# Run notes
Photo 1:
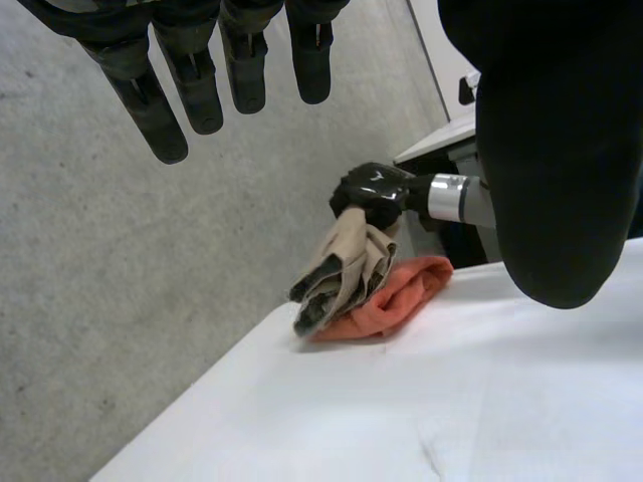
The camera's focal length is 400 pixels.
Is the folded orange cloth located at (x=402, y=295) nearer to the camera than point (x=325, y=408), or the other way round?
point (x=325, y=408)
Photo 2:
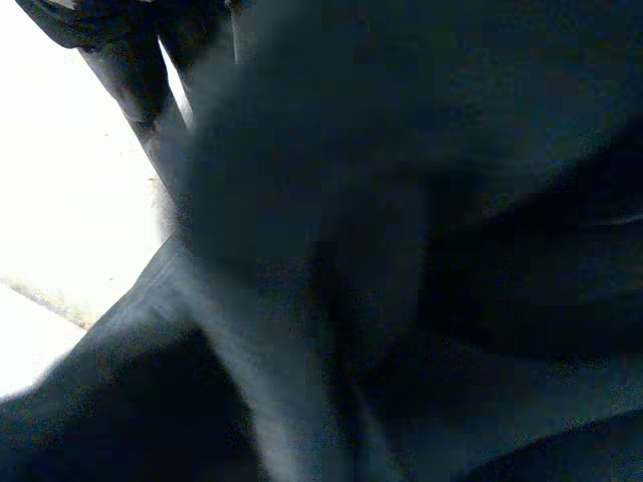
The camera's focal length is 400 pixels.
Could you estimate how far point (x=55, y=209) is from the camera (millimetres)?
396 millimeters
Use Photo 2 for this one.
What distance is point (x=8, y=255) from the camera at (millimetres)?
388 millimeters
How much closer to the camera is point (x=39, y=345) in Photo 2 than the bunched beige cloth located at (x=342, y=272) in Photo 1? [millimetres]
171 millimeters
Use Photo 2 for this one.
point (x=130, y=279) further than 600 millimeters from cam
no
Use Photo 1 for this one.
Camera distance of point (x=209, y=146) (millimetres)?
902 millimeters
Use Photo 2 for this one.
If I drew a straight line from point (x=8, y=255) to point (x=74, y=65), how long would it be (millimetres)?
202 millimeters
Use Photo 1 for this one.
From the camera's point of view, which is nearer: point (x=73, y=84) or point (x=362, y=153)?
point (x=73, y=84)
